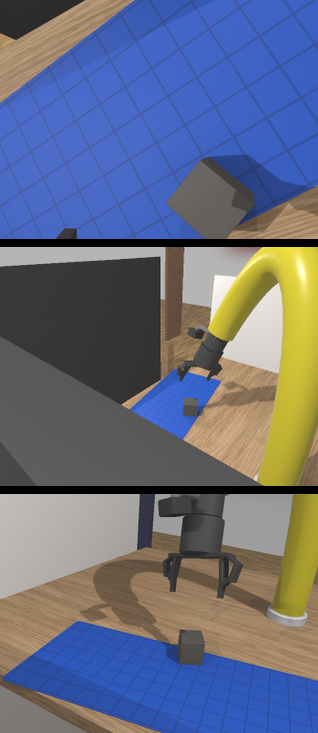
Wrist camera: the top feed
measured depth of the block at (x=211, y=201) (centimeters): 19.3
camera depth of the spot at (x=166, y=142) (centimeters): 25.2
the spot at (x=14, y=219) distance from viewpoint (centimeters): 29.4
